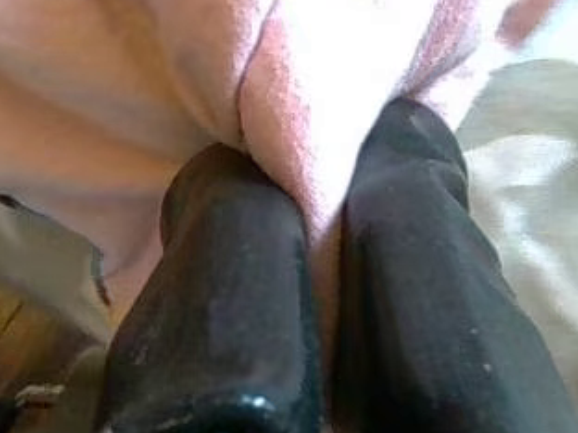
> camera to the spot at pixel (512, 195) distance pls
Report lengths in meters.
0.105 meters or so.
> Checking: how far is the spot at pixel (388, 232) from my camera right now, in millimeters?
Looks like 79 millimeters.
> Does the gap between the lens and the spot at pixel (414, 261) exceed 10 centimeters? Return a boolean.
false
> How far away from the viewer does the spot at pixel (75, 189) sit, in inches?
Approximately 4.3 inches.
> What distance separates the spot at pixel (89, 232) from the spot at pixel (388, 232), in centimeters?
They're about 5.3 centimeters apart.
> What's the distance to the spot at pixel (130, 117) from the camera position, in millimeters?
The depth is 97 millimeters.
